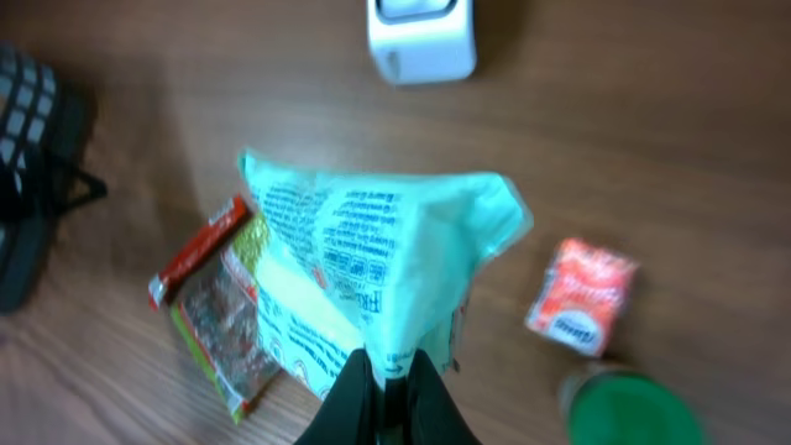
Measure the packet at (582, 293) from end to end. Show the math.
Physical span ~ 7.3 cm
Edge pixels: (561, 342), (603, 248)
Span in pixels = sqrt((603 - 561)**2 + (342 - 248)**2) = 103 px
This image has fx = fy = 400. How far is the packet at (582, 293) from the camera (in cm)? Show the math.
Distance = focal length * physical span / span in pixels = 400 * 7.3 / 103 = 28.3 cm
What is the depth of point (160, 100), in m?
0.51
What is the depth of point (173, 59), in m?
0.51
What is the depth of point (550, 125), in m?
0.34
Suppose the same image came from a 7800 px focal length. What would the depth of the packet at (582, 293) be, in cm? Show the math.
Distance = focal length * physical span / span in pixels = 7800 * 7.3 / 103 = 552.8 cm
